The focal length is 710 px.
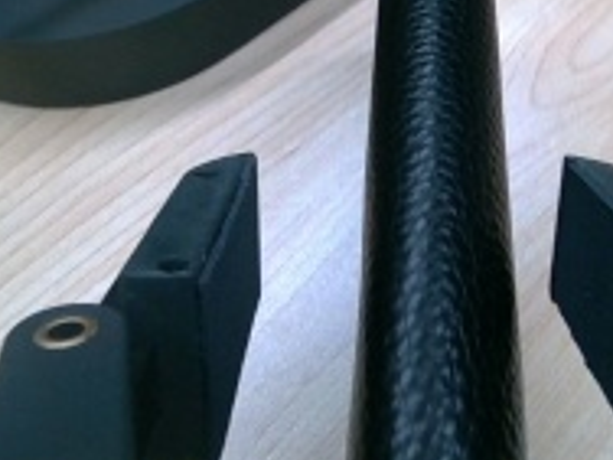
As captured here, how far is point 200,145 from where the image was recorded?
225 millimetres

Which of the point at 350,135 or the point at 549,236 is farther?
the point at 350,135

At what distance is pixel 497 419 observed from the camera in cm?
7.8

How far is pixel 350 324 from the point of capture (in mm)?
188

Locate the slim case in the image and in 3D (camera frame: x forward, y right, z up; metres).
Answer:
(435, 184), at (0.092, 0.017, 0.006)

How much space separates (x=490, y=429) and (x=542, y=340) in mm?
112

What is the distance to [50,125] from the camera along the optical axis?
236 millimetres

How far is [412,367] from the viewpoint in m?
0.08

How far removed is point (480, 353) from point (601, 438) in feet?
0.34

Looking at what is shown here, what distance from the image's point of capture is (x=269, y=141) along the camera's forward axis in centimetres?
22.3

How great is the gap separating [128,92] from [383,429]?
0.18 m

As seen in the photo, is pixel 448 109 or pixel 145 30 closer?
pixel 448 109

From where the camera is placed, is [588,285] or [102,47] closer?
[588,285]

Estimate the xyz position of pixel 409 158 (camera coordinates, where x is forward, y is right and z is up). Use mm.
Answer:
(95, 14, 10)

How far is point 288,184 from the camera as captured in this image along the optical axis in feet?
0.70

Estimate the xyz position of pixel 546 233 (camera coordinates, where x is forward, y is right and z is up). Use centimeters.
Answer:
(19.6, 6.7, -0.1)

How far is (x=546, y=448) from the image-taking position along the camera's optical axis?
167 millimetres

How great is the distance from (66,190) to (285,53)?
8.6 cm
